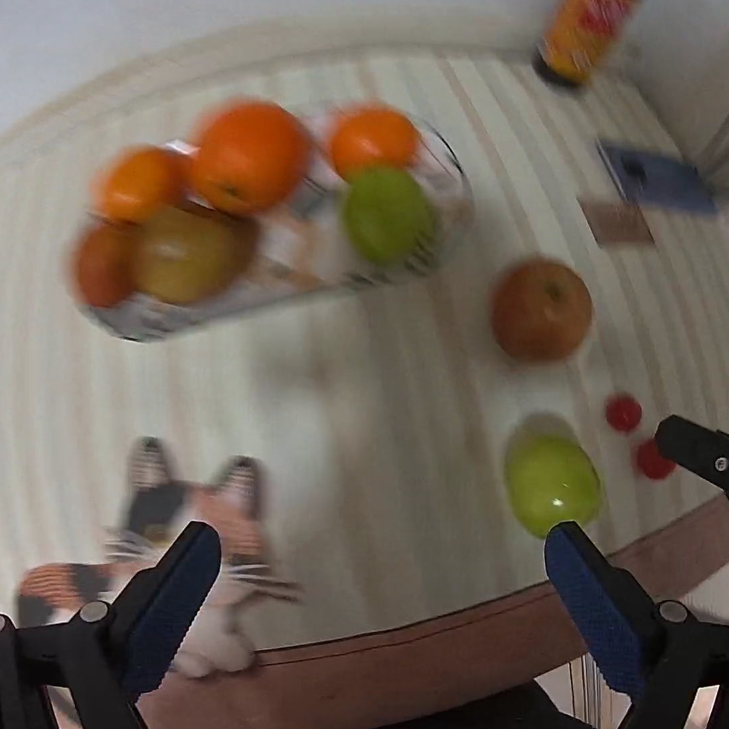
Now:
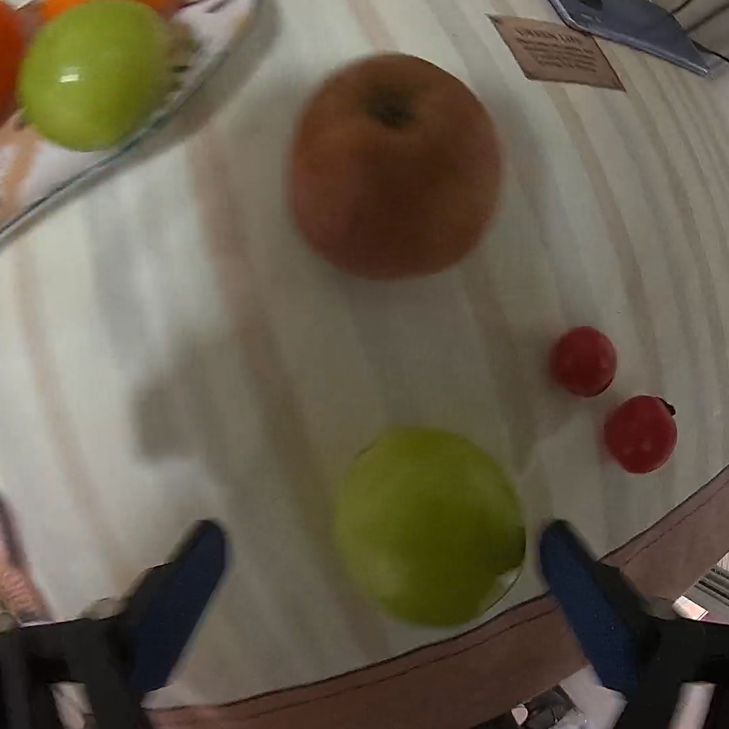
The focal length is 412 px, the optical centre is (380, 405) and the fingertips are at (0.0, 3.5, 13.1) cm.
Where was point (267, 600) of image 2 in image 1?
[450, 546]
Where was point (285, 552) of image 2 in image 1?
[466, 513]
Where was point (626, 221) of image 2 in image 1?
[650, 334]
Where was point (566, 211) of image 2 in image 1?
[616, 328]
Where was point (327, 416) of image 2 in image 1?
[496, 433]
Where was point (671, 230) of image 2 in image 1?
[679, 338]
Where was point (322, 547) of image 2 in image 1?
[487, 511]
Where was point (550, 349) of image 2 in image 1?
[605, 405]
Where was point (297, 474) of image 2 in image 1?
[479, 465]
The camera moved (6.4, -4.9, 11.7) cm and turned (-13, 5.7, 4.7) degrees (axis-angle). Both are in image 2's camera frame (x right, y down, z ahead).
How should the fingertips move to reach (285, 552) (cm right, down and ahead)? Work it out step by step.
Match in image 1: (466, 513)
Lens distortion: small
With the camera's turn undone = (466, 513) rotated by (13, -5.7, -4.7) degrees = (426, 411)
Parallax in x = 426 - 285 = 141 px
Pixels from centre = 426 - 380 = 46 px
Depth = (focal length * move right - pixels from centre * move ahead) / parallax = (412 * 6.4 - 46 * 11.7) / 141 = (2636.8 - 538.2) / 141 = 2098.6 / 141 = 14.9 cm
Right of the camera: about -3.7 cm
Down from the camera: about 5.7 cm
Offset = (right, down, depth) - fingertips = (-3.7, 5.7, 14.9) - (0.0, 3.5, 13.1) = (-3.7, 2.2, 1.8) cm
Between the fingers? no
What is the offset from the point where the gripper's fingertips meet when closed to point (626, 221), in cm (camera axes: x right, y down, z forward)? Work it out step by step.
Match in image 1: (650, 334)
Lens distortion: too large to triangulate
Depth: about 15.0 cm
Right of the camera: about 11.3 cm
Down from the camera: about -8.4 cm
Offset = (right, down, depth) - fingertips = (11.3, -8.4, 15.0) - (0.0, 3.5, 13.1) = (11.3, -11.9, 1.9) cm
Between the fingers? no
